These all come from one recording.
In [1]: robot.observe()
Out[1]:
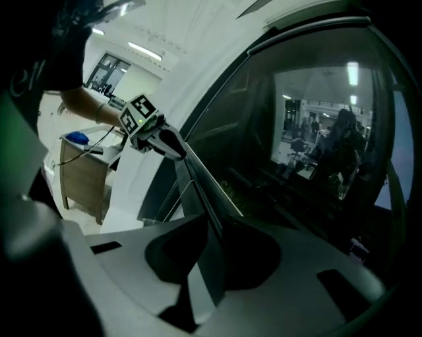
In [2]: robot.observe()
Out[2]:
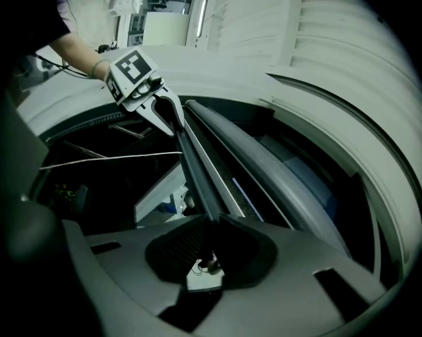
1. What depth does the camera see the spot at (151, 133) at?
About 16.2 inches from the camera.
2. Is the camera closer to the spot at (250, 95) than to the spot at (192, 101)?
no
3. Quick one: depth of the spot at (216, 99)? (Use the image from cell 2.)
I'd estimate 18.8 inches.
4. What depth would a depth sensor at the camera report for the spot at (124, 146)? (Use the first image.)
The camera is 17.8 inches from the spot at (124, 146).
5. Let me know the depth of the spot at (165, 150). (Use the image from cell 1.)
The spot at (165, 150) sits about 9.4 inches away.
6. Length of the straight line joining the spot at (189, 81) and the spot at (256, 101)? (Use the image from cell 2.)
I get 19.0 inches.
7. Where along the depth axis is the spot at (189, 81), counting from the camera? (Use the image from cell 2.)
About 15.2 inches.
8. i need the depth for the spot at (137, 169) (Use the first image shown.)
Looks like 20.8 inches.
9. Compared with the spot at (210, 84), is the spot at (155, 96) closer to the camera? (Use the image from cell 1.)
yes
